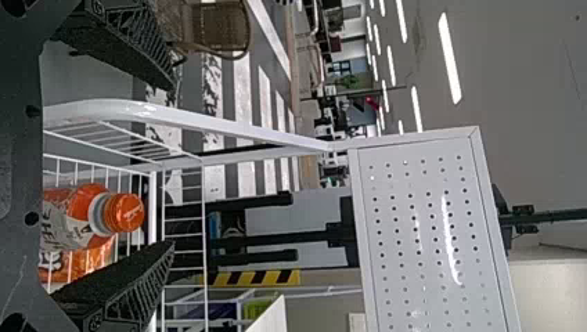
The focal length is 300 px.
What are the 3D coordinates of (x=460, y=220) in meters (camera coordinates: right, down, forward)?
(0.231, 0.078, 0.413)

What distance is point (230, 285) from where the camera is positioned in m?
2.150

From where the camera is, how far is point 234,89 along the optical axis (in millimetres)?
3518

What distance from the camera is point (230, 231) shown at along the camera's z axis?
2264 millimetres

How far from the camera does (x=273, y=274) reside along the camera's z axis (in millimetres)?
2132

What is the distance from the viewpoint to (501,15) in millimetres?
2778

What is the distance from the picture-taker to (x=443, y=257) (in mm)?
409

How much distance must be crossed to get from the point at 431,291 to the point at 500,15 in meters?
3.362

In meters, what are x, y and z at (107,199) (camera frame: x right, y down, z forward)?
(-0.175, 0.033, 0.280)

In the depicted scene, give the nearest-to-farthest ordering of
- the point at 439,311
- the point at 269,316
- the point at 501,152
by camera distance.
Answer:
the point at 439,311 → the point at 269,316 → the point at 501,152

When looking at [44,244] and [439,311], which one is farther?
[439,311]

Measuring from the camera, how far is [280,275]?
211.3 cm

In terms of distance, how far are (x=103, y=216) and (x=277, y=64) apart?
592.5 cm

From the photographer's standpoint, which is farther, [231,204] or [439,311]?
[231,204]

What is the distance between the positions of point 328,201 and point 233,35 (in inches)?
50.24

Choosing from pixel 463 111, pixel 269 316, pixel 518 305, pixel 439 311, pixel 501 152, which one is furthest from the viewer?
pixel 463 111

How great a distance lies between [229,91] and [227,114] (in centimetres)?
27.7

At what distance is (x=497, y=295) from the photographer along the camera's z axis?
390 millimetres

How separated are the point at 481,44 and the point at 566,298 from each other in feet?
8.463

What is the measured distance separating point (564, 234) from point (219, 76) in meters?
3.214

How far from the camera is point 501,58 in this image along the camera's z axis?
2.826 m

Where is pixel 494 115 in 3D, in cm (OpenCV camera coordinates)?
(204.8, -50.3, 302.5)

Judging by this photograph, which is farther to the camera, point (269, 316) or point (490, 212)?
point (269, 316)
